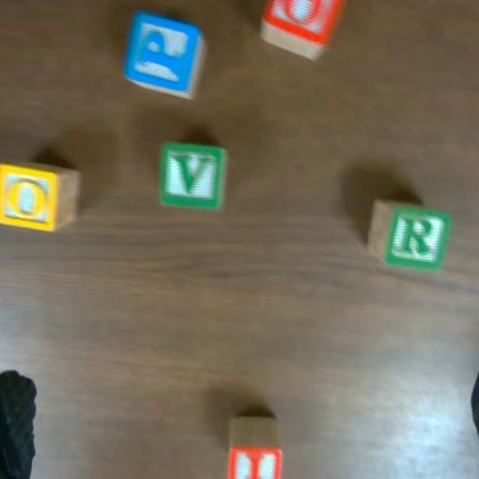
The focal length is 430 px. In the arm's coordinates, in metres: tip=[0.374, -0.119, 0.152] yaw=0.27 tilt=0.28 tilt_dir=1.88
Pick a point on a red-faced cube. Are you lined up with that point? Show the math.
Red-faced cube: pixel (312, 28)
Going straight down, the gripper lands at: (242, 247)
Error right in the image ≈ 0.032 m
Error up in the image ≈ 0.112 m
Image right, in the arm's axes = (cos(yaw), sin(yaw)) = (cos(0.27), sin(0.27)) = (0.964, 0.267)
Image up, in the arm's axes = (-sin(yaw), cos(yaw)) = (-0.267, 0.964)
Move = error right × image right + error up × image up = 0.032 × (0.964, 0.267) + 0.112 × (-0.267, 0.964) = (0.001, 0.117) m
New position = tip + move = (0.374, -0.119) + (0.001, 0.117) = (0.375, -0.002) m
Length of the move = √(0.001² + 0.117²) = 0.117 m
Lined up (within 0.02 m)? 0.117 ≥ 0.02, so no
